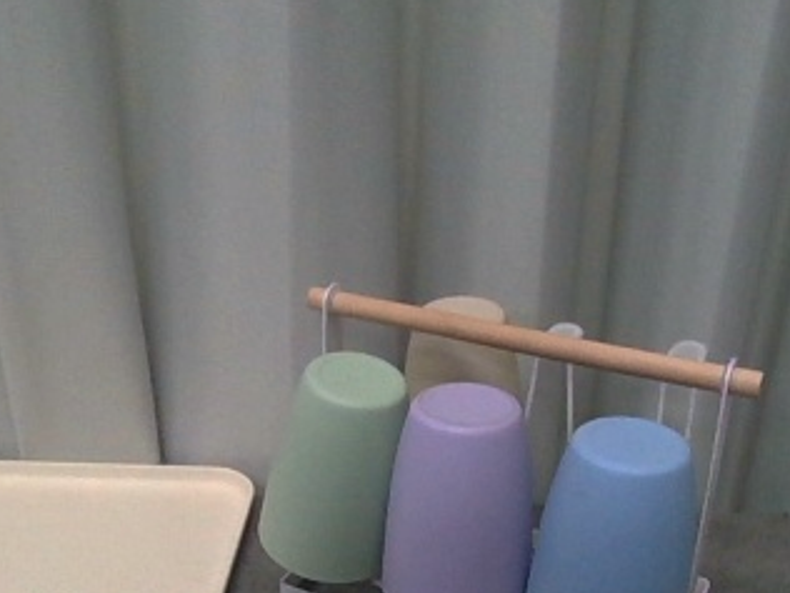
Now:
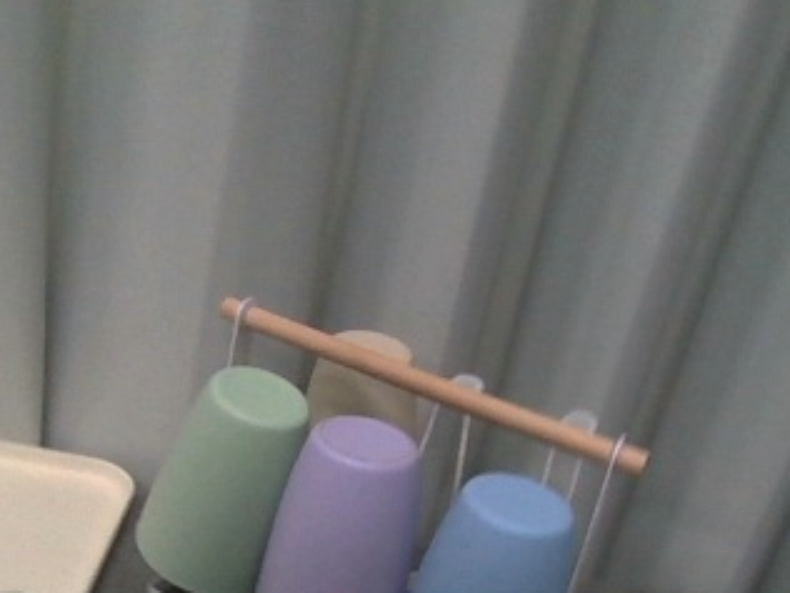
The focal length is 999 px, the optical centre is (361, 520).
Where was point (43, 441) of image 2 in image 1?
[162, 457]
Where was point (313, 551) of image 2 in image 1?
[431, 525]
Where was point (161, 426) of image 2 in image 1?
[271, 425]
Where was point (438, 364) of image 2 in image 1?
[534, 317]
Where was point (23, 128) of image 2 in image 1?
[95, 161]
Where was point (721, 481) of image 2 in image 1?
out of view
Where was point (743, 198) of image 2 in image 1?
out of view
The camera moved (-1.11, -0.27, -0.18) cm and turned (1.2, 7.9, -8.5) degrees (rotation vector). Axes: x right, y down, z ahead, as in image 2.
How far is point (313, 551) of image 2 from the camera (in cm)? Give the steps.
Match in image 1: (431, 525)
Lens distortion: small
Corrected for the turn = (431, 525) rotated by (-1.2, -7.9, 8.5) degrees = (290, 546)
Parallax in x = 290 − 313 = -23 px
Pixels from centre = 290 − 361 = -71 px
Depth = (focal length × move right − pixels from centre × move ahead) ÷ parallax = (999 × (-1.11) − (-71) × (-0.18)) ÷ (-23) = (-1108.89 − 12.78) ÷ (-23) = -1121.67 ÷ (-23) = 48.8 cm
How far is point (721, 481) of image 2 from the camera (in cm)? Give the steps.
Match in image 1: out of view, so can't triangulate
Depth ≈ 72.3 cm
